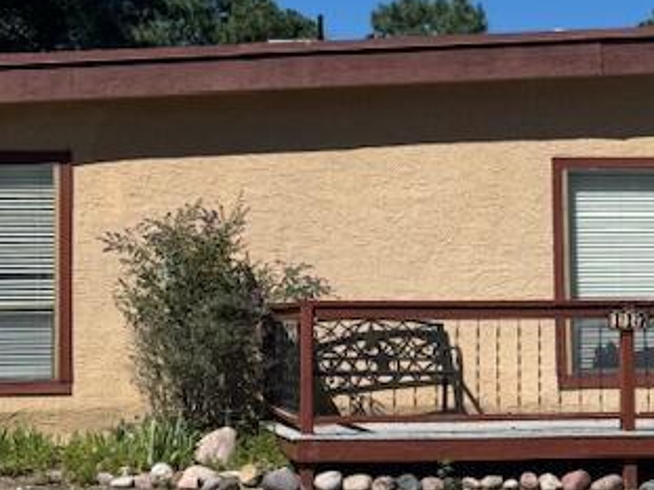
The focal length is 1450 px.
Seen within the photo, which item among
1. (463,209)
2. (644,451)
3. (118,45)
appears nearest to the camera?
(644,451)

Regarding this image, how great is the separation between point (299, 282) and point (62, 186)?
6.76 feet

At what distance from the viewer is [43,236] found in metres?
11.7

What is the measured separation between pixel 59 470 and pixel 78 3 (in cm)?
1469

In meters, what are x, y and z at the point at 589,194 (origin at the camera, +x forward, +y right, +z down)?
(11.96, 2.17, -0.42)

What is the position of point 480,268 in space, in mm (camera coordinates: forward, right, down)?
(11862, 1257, 189)

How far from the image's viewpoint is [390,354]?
11.5m

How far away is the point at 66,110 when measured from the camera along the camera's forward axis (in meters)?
11.8

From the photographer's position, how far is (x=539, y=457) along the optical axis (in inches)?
396

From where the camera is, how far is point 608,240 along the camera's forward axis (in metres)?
11.9

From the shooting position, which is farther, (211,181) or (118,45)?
(118,45)

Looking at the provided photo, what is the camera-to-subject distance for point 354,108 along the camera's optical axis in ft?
39.1

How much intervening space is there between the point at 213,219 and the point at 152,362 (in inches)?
48.6

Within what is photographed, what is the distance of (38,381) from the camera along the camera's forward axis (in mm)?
11677

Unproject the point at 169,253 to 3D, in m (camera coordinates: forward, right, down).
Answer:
(11.23, -1.22, 0.06)

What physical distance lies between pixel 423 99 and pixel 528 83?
87 centimetres

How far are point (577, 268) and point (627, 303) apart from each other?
5.94 feet

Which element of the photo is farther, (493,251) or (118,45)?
(118,45)

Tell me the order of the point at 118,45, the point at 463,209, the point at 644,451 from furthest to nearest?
the point at 118,45, the point at 463,209, the point at 644,451

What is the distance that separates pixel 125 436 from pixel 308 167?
264 centimetres

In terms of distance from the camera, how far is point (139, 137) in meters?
11.8

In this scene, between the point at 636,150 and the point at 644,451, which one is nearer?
the point at 644,451

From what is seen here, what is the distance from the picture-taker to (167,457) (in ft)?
34.5
